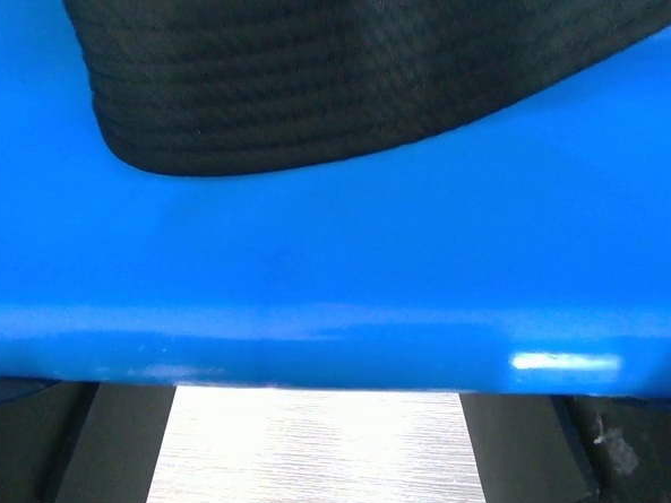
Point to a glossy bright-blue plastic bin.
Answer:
(327, 276)

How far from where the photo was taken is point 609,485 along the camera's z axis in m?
0.068

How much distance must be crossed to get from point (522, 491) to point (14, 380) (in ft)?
0.330

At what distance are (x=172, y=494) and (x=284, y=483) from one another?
0.091m

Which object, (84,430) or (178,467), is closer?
(84,430)

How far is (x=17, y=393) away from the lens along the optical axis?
67mm

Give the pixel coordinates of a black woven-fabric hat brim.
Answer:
(338, 74)

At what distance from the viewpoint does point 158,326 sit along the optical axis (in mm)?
79

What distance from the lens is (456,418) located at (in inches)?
9.93

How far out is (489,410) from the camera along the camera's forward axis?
0.112 meters

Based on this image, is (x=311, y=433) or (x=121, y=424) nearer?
(x=121, y=424)

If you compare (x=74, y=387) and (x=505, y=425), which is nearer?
(x=74, y=387)

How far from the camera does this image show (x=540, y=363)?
7.4 centimetres

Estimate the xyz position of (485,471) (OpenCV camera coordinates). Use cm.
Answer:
(3.9, 5.8, 11.6)

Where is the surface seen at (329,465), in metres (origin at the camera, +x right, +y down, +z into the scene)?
(-0.004, 0.139, 0.285)

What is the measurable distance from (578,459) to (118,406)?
0.093 meters

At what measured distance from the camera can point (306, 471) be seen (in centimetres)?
29.1

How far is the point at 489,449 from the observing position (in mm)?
113

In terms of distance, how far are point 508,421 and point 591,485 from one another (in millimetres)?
30
